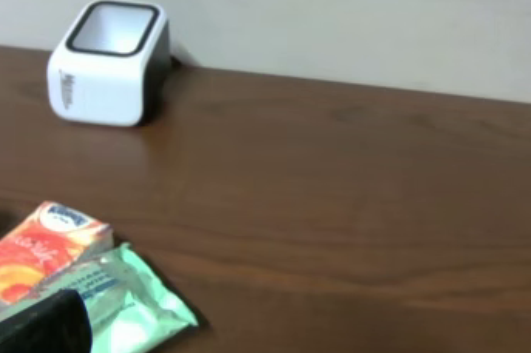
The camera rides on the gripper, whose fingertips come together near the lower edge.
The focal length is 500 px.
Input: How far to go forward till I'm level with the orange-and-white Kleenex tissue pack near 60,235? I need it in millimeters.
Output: roughly 179 mm
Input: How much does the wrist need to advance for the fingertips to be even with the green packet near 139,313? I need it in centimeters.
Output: roughly 12.1 cm
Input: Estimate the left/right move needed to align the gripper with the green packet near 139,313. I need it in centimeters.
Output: 9.7 cm to the left
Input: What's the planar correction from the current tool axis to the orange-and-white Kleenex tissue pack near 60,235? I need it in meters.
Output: 0.164 m to the left, 0.097 m down
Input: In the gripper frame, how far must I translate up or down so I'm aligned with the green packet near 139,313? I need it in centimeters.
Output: 10.4 cm down
